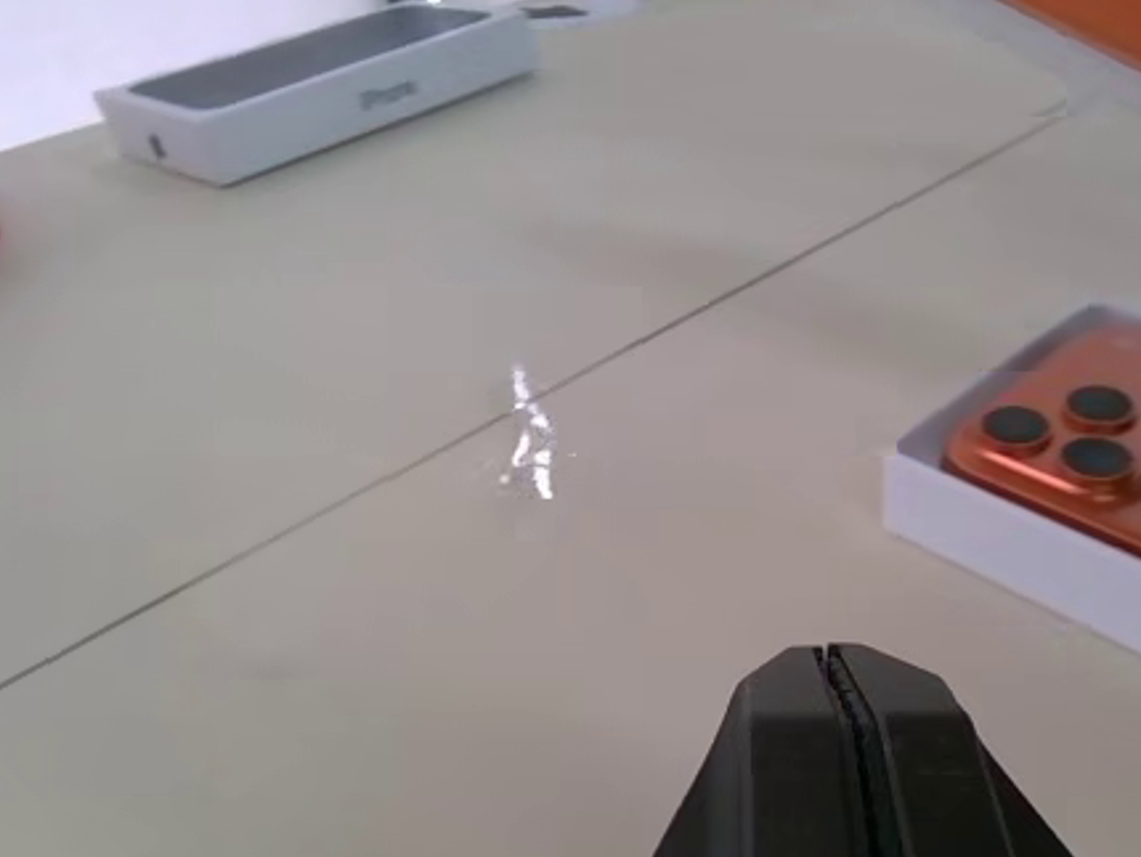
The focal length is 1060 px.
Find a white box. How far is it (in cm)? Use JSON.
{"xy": [234, 118], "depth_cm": 43.4}
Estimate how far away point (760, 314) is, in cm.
32.3
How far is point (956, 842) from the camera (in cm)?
6.6
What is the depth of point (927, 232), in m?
0.358
